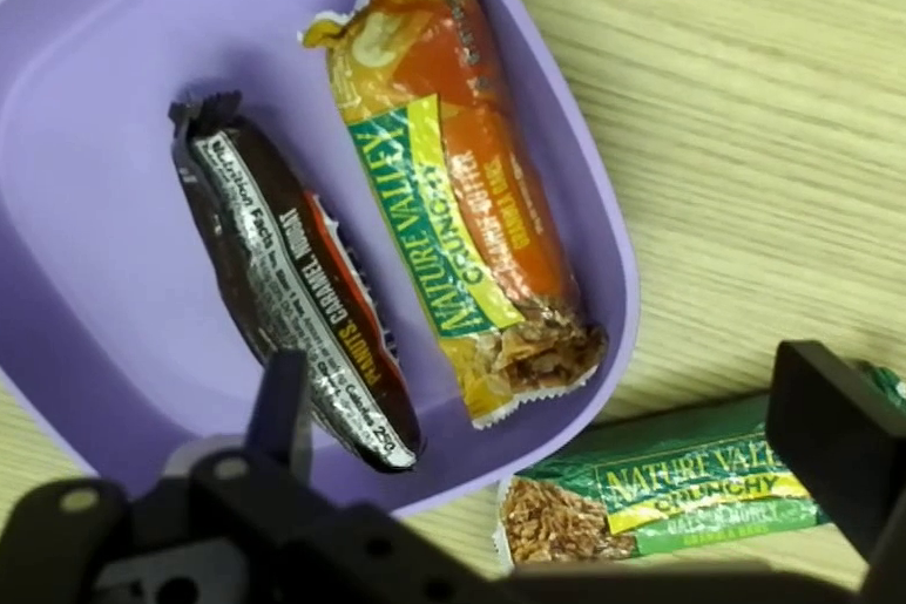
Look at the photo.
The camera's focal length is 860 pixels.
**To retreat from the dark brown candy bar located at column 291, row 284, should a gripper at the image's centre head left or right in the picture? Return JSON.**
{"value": "right"}

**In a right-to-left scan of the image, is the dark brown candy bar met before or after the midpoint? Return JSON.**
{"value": "after"}

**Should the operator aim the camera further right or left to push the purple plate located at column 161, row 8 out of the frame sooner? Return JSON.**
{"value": "right"}

